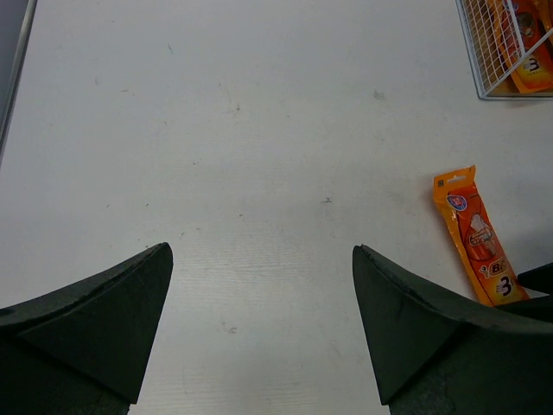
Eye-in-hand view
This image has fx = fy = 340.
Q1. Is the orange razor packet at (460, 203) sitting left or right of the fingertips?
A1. right

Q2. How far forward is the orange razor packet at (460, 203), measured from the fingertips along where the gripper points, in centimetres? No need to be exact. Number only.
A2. 18

